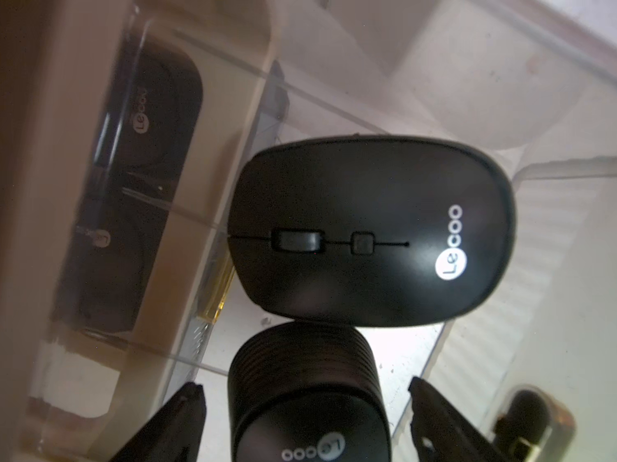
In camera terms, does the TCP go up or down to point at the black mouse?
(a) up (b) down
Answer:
(a)
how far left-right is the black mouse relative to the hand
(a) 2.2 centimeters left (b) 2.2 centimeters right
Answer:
(b)
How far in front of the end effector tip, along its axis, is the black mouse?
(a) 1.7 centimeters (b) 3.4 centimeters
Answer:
(a)
